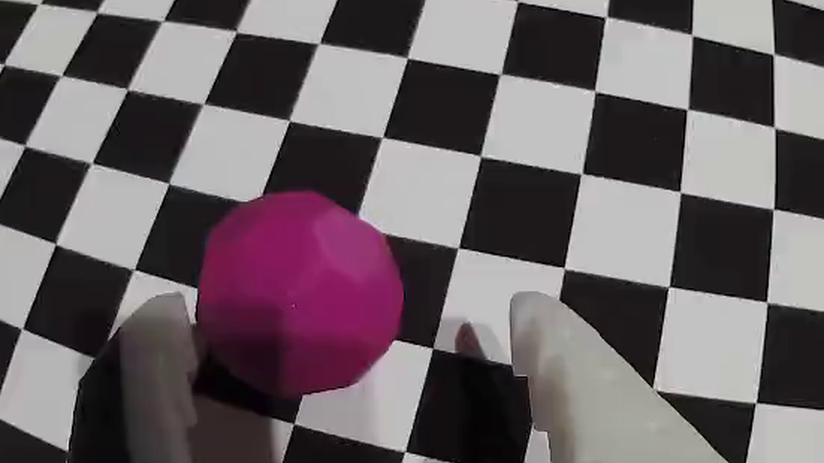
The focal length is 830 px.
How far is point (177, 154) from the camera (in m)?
0.164
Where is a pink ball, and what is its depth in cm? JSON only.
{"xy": [301, 289], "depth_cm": 11.7}
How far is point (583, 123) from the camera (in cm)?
16.4
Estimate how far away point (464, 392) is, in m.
0.139
